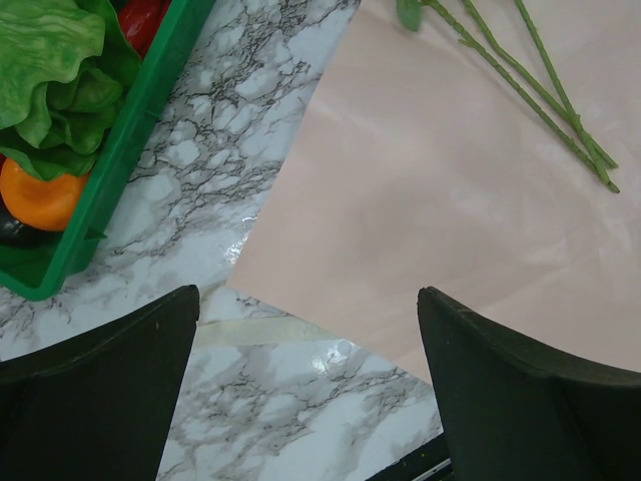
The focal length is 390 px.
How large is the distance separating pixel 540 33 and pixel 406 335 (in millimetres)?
285

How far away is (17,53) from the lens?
22.7 cm

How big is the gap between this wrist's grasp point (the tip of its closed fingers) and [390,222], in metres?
0.219

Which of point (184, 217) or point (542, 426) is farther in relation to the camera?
point (184, 217)

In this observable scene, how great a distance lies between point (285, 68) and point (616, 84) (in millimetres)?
281

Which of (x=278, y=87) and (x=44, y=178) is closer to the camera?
(x=44, y=178)

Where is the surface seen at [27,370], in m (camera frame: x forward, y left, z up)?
(0.072, 0.055, -0.023)

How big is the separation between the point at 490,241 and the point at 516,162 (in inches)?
2.80

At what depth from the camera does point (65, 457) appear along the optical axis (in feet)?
0.243

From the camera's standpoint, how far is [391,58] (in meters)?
0.338

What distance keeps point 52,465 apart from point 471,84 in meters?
0.364

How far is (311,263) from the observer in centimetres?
36.4

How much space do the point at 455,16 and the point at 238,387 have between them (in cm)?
39.1

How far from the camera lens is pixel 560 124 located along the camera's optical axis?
0.333 m

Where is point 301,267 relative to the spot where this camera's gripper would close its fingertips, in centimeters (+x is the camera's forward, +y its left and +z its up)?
(21.6, 1.3, -0.1)

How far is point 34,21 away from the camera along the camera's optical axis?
0.778 feet

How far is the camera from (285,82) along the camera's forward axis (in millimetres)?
349

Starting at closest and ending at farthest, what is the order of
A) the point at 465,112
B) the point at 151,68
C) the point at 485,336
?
the point at 485,336 < the point at 151,68 < the point at 465,112

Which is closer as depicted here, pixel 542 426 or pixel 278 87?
pixel 542 426

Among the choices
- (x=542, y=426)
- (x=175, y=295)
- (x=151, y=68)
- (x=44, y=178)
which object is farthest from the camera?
(x=151, y=68)

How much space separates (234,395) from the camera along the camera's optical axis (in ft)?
1.272

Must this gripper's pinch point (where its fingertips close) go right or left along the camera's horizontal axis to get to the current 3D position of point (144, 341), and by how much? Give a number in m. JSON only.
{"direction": "left", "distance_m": 0.042}

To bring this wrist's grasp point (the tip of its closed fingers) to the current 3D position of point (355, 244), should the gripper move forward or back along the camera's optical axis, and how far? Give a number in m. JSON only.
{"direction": "forward", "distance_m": 0.210}

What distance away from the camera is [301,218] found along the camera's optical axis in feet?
1.183

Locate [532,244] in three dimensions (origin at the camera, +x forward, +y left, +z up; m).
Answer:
(0.346, -0.186, 0.001)

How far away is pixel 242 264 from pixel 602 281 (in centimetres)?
32.6

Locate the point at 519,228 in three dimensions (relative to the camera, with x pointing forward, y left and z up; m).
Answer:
(0.345, -0.174, 0.014)
